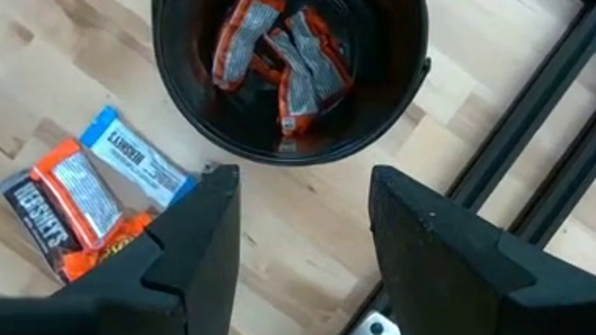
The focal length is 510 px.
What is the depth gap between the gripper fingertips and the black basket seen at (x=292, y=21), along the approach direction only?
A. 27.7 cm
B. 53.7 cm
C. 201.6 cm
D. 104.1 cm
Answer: A
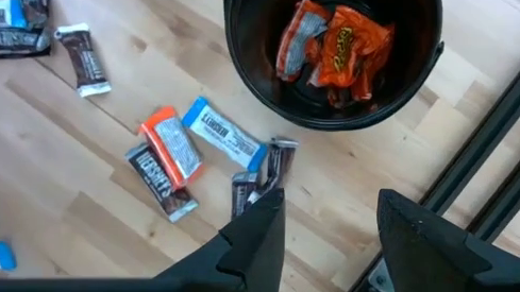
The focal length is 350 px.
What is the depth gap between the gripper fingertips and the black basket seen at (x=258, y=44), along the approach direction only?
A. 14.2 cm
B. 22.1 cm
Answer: B
